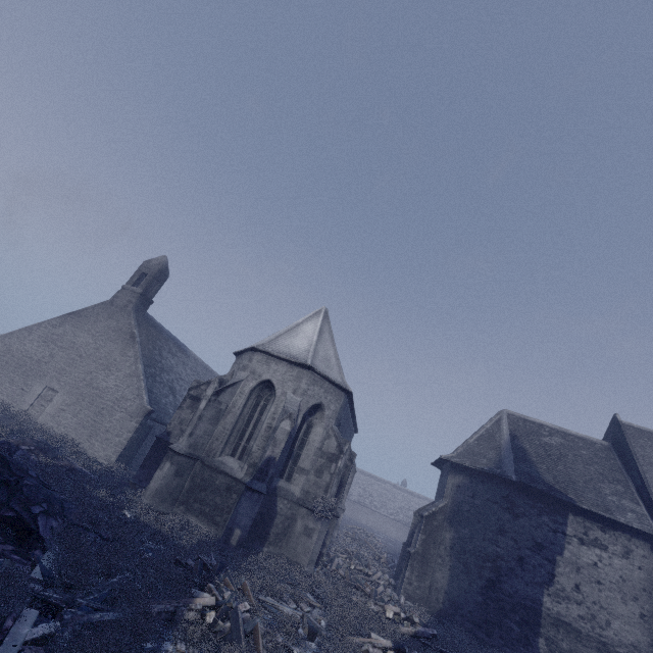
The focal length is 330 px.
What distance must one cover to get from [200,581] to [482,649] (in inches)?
474

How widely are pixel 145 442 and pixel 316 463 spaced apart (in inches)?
431

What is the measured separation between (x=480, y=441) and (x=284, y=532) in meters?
12.4

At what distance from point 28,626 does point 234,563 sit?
262 inches

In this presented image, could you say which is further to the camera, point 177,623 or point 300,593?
point 300,593

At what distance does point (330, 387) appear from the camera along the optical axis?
1553cm

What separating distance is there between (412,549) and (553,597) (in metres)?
6.01

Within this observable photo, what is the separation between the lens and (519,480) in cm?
1577

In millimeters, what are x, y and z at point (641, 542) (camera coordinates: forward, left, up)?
(14586, -14062, -9640)

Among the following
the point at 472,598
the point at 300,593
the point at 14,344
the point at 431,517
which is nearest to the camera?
the point at 300,593

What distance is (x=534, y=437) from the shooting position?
19.0 meters

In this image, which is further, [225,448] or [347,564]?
[347,564]

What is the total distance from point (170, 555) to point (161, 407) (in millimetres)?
13395

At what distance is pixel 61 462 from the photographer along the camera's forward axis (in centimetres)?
1210

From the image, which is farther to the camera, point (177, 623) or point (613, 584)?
point (613, 584)

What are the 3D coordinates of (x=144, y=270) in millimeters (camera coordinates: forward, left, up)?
(23500, 13109, 4002)

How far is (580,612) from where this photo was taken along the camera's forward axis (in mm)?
13742

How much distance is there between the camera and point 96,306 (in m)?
22.2

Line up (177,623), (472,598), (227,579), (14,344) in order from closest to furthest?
(177,623) → (227,579) → (472,598) → (14,344)

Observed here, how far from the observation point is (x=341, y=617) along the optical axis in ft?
30.9

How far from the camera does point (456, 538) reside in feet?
54.3

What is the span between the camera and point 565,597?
1400 centimetres

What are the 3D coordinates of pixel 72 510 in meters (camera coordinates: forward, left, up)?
(8.46, 6.57, -4.77)
